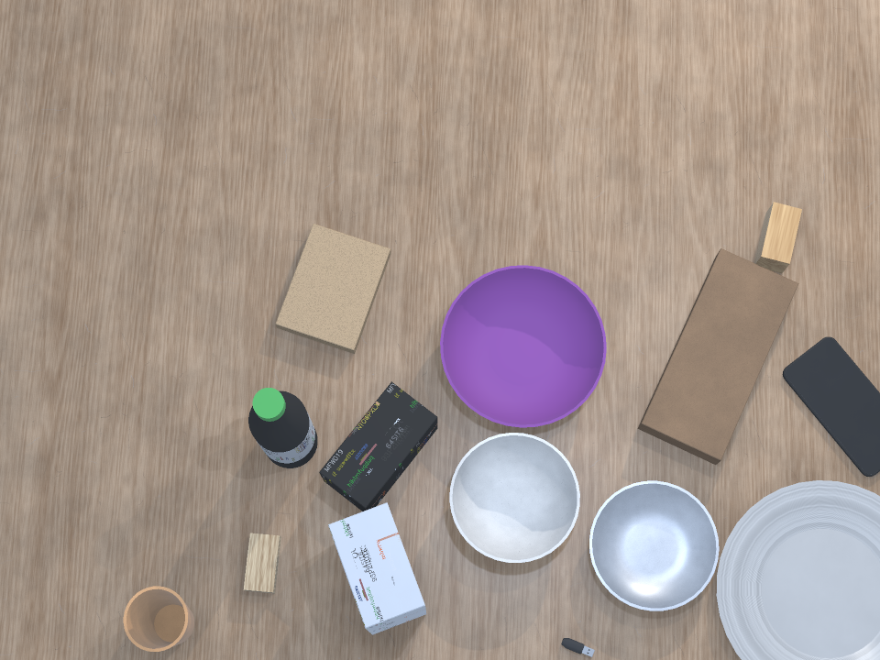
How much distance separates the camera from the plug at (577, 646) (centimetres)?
Somewhere near 164cm.

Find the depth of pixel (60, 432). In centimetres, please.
The depth is 170cm.

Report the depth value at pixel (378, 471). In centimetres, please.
It's 162cm away.

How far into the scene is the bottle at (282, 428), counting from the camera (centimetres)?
Looks like 153cm.

